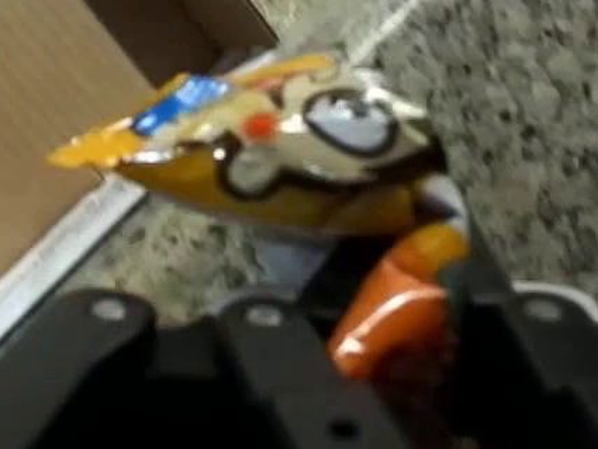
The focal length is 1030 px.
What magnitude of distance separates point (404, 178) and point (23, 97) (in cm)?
29.1

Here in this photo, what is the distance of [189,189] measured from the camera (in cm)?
14.4

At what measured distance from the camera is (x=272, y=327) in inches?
4.96

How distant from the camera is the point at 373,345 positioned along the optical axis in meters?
0.130

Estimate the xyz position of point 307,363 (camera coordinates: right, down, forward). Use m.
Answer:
(0.001, 0.016, 0.117)

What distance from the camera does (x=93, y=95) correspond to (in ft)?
1.387

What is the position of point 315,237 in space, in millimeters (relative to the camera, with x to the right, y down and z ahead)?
(2, 2, 149)

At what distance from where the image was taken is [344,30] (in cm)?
40.0

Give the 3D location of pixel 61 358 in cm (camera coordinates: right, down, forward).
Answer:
(-2.6, 1.5, 11.4)

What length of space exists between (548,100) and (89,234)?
18.6 cm

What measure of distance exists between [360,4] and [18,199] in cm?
15.7

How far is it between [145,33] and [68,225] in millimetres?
91

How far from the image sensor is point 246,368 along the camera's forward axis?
11.5 cm

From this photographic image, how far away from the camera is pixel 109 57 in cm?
42.7

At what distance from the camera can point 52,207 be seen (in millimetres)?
413

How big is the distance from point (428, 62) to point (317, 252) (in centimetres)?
23.9

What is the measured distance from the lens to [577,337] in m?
0.128
